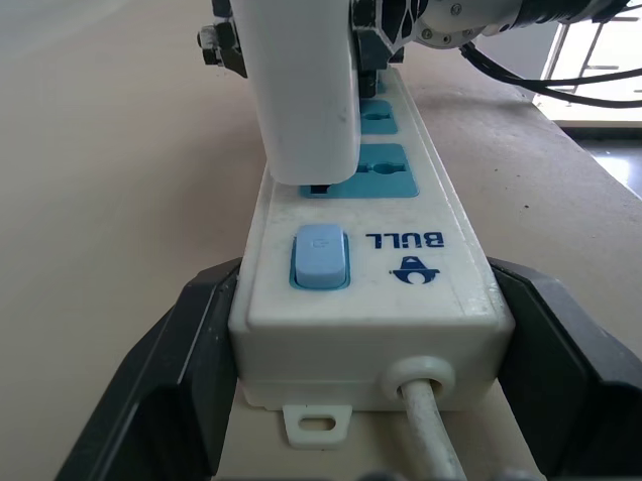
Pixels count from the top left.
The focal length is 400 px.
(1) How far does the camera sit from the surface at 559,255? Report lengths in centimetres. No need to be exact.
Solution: 14 cm.
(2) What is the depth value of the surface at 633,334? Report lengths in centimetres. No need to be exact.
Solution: 11 cm.
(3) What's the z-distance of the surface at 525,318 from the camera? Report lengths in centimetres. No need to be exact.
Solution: 7 cm.
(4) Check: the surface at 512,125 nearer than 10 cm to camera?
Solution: No.
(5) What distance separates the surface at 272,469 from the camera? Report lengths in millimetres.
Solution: 86 mm.
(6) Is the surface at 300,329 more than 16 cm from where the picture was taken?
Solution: No.
